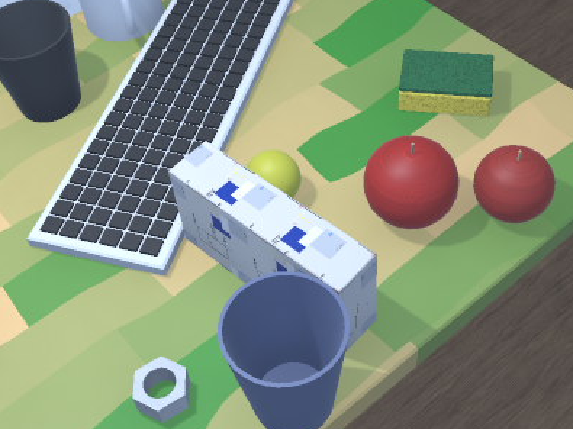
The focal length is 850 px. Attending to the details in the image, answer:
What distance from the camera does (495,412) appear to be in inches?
55.44

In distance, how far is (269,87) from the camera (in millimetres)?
854

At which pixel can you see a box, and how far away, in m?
[270, 232], 0.627 m

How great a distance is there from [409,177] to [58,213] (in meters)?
0.31

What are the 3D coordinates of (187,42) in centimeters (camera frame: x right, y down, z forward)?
(-10.4, -18.0, 88.5)

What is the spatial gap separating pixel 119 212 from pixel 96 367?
142 millimetres

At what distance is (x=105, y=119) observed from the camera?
823 mm

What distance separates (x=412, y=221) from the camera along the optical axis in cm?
69.5

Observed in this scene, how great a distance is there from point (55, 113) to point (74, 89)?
31 mm

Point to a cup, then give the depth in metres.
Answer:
[38,74], 0.786 metres

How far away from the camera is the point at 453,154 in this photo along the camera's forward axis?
0.78 meters

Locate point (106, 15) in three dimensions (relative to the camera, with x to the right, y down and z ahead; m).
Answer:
(-0.190, -0.211, 0.890)

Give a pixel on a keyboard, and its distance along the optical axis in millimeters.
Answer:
[170,113], 817 millimeters

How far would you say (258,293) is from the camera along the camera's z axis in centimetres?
59.5

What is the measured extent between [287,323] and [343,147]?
0.752 feet

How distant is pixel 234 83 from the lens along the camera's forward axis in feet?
2.75

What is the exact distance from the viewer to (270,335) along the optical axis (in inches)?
24.82
